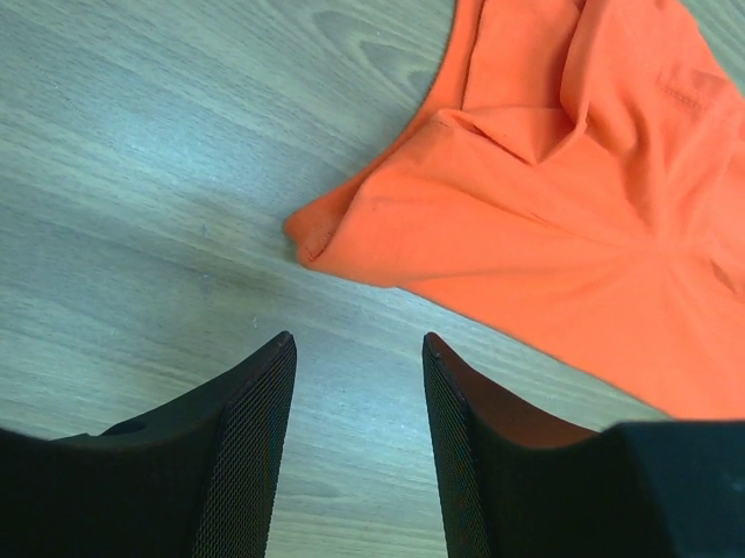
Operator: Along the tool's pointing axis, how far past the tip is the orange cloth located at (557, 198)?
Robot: Roughly 0.098 m.
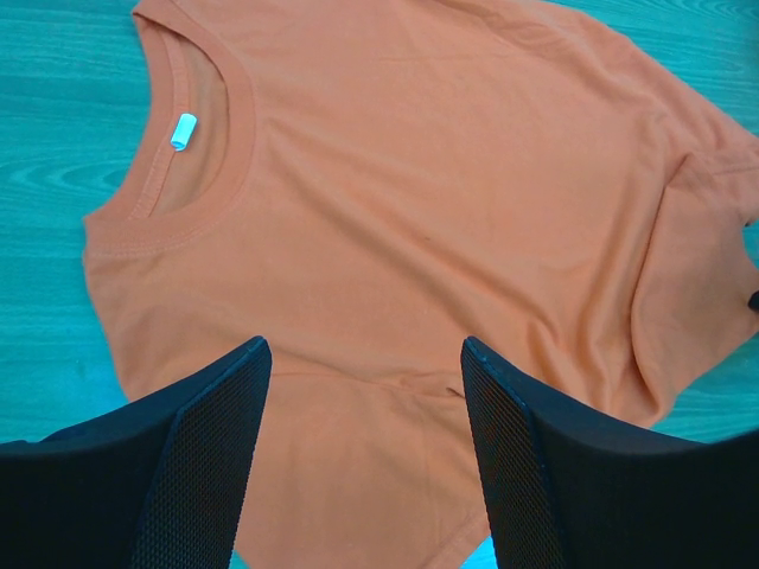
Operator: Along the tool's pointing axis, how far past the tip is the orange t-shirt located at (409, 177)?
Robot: Roughly 0.218 m.
